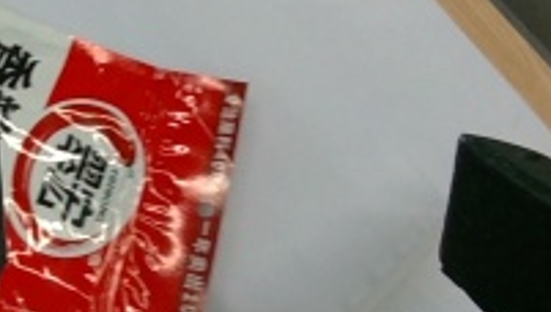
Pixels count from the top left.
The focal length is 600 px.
Question: What's the range from the camera to the packet at (67, 182)? Tell me briefly.
Answer: 28 centimetres.

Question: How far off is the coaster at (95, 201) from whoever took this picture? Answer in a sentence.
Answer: There isn't a coaster in this view.

Question: If I drew a straight line from point (313, 291) to point (289, 138), how long would it be? Tell me briefly.
Answer: About 9 centimetres, straight-line.

Question: How distant is point (379, 231) from point (448, 15)? Tell me briefly.
Answer: Best guess: 23 centimetres.

